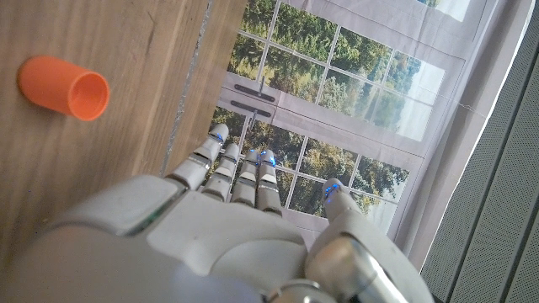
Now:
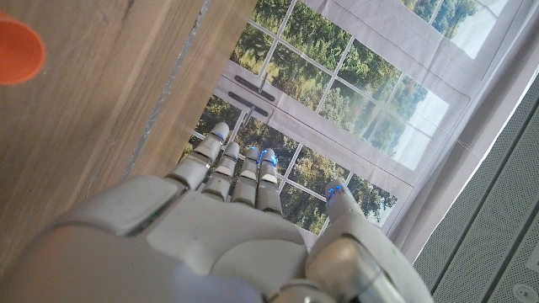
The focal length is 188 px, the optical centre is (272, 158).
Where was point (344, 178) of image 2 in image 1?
[353, 161]
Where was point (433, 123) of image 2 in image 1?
[432, 91]
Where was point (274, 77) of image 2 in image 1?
[271, 79]
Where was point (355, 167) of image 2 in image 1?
[363, 148]
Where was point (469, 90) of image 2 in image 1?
[462, 52]
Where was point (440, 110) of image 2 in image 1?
[436, 78]
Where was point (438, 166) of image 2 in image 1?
[444, 132]
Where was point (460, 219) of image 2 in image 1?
[478, 182]
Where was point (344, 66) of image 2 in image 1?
[336, 54]
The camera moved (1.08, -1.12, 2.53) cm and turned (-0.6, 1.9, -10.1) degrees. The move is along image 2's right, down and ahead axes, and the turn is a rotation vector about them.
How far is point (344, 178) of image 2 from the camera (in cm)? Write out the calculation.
In image 1: (353, 161)
Lens distortion: small
Corrected for the turn = (353, 161) rotated by (0.6, -1.9, 10.1) degrees = (344, 172)
Parallax in y = 172 - 178 = -6 px, too small to triangulate
Depth by eye ≈ 61.6 cm
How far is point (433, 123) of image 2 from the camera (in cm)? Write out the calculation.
In image 1: (432, 91)
Lens distortion: small, but non-square pixels can throw off triangulation
Depth by eye ≈ 62.0 cm
